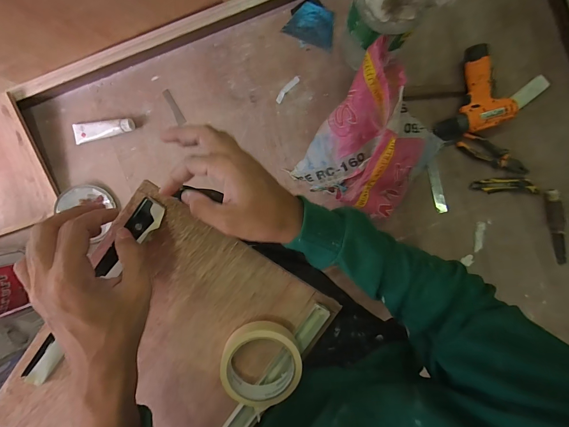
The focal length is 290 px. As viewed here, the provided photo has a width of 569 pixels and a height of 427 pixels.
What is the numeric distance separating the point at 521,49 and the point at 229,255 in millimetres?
911

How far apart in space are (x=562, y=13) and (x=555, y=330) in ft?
2.69

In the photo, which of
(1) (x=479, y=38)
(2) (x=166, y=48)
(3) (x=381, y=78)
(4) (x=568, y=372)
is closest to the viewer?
(4) (x=568, y=372)

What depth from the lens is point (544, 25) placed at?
0.70m

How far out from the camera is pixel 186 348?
364 millimetres

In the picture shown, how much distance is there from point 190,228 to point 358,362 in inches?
10.91

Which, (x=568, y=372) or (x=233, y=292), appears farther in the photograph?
(x=233, y=292)

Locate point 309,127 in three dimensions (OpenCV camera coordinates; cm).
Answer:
(6.6, -22.3, 76.7)

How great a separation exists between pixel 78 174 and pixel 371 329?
2.679ft

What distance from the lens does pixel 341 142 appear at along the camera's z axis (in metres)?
0.67

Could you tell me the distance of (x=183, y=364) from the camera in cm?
36.8

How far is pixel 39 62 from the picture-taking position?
70.0cm

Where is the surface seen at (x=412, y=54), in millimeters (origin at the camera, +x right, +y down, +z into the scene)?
(328, -409, 755)

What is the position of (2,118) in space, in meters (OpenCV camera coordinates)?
(-0.683, -0.231, 0.712)

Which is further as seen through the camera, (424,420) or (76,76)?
(76,76)

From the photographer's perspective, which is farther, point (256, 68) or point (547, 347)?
point (256, 68)

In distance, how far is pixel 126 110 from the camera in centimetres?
76.8

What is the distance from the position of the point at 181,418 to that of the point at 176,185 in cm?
30.5

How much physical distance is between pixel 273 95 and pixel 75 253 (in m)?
0.64

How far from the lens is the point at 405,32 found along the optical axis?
0.58 meters

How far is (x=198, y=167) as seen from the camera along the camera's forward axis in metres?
0.28

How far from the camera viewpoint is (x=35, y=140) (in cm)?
77.2

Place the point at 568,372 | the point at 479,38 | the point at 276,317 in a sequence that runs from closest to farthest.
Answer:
1. the point at 568,372
2. the point at 276,317
3. the point at 479,38
